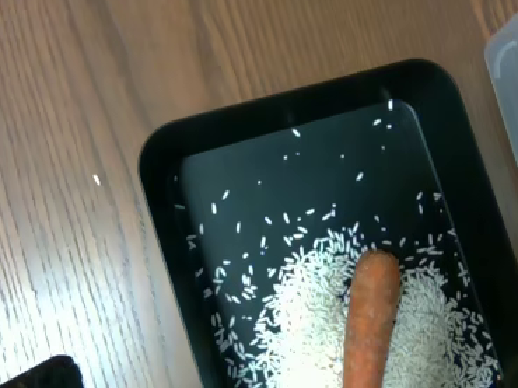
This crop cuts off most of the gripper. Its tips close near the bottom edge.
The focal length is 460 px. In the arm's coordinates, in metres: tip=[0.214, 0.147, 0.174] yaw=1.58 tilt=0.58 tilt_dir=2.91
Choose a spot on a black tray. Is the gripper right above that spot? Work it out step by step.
Black tray: pixel (230, 149)
Where the gripper would land: (242, 306)
Gap right in the image ≈ -0.009 m
Gap up in the image ≈ 0.096 m
Image right, in the arm's axes = (cos(yaw), sin(yaw)) = (cos(1.58), sin(1.58)) = (-0.009, 1.000)
Image up, in the arm's axes = (-sin(yaw), cos(yaw)) = (-1.000, -0.009)
Move = gap right · image right + gap up · image up = -0.009 · (-0.009, 1.000) + 0.096 · (-1.000, -0.009) = (-0.096, -0.010) m
Goal = tip + move = (0.214, 0.147) + (-0.096, -0.010) = (0.118, 0.137) m
Distance to move = √((-0.096)² + (-0.010)²) = 0.097 m
Lined up (within 0.02 m)? 0.097 ≥ 0.02, so no
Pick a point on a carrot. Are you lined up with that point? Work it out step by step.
Carrot: pixel (377, 275)
Where the gripper would land: (242, 306)
Gap right in the image ≈ 0.074 m
Gap up in the image ≈ 0.019 m
Image right, in the arm's axes = (cos(yaw), sin(yaw)) = (cos(1.58), sin(1.58)) = (-0.009, 1.000)
Image up, in the arm's axes = (-sin(yaw), cos(yaw)) = (-1.000, -0.009)
Move = gap right · image right + gap up · image up = 0.074 · (-0.009, 1.000) + 0.019 · (-1.000, -0.009) = (-0.020, 0.074) m
Goal = tip + move = (0.214, 0.147) + (-0.020, 0.074) = (0.194, 0.221) m
Distance to move = √((-0.020)² + 0.074²) = 0.077 m
Lined up (within 0.02 m)? 0.077 ≥ 0.02, so no
